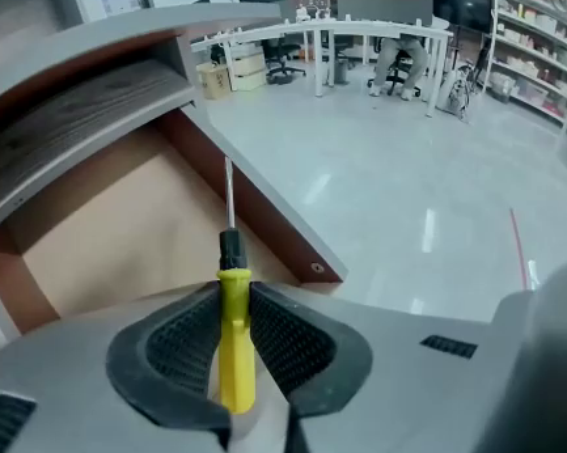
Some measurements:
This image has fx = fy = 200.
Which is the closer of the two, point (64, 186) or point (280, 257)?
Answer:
Point (64, 186) is closer.
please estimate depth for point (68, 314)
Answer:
Somewhere near 0.094 meters.
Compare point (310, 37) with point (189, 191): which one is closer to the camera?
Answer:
Point (189, 191), I think.
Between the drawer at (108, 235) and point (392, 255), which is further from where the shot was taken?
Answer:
My answer is point (392, 255).
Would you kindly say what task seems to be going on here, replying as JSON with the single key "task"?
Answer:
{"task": "moving a yellow and black screwdriver into or out of an open drawer"}
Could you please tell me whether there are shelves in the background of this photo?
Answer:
Yes, there are shelves holding various items at the upper right.
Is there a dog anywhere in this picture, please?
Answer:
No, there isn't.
